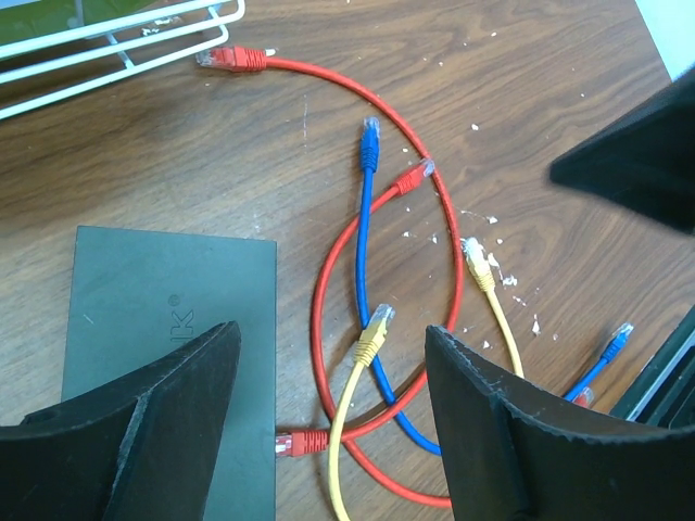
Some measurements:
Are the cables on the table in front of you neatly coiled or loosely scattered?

Loosely scattered

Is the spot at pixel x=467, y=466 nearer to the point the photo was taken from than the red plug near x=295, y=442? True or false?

True

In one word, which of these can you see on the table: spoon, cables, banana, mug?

Cables

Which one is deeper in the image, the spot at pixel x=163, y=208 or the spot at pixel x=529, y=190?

The spot at pixel x=529, y=190

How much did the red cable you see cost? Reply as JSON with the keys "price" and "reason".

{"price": null, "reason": "The price can't be told from the photo."}

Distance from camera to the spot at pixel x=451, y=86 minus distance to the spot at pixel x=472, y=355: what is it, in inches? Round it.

10 inches

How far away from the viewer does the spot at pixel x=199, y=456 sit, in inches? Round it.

4 inches

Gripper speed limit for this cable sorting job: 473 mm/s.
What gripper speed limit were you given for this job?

473 mm/s

